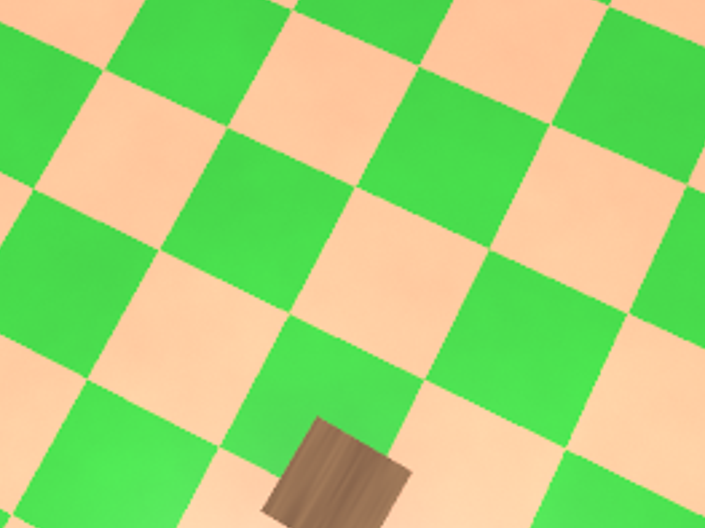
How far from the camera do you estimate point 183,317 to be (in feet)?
1.127

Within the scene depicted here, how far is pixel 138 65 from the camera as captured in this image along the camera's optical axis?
0.371m

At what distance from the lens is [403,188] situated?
1.175 feet

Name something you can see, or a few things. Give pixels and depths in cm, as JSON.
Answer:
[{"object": "block", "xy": [336, 491], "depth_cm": 29.5}]

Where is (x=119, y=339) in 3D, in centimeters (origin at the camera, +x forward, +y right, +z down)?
(34.1, -8.1, 2.6)

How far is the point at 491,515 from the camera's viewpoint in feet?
1.069

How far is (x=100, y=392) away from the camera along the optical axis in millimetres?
336

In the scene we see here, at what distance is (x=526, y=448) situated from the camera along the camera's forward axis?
0.332 meters

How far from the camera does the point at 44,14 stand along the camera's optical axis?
376mm

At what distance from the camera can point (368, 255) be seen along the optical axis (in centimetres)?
35.1
